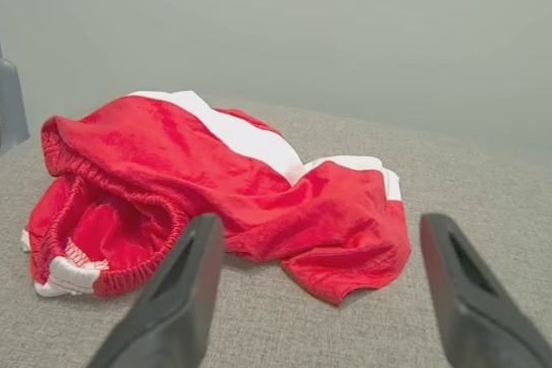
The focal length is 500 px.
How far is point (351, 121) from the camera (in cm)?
49.6
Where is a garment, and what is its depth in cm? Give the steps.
Pixel: (164, 159)
Edges: (47, 192), (402, 202)
Size in the image = √((402 − 47)² + (202 − 192)²) = 355 px
True size ≈ 21.5 cm
Depth = focal length × true size ÷ size in the image = 500 × 21.5 ÷ 355 = 30.3 cm
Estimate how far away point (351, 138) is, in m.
0.450
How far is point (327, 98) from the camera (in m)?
0.799
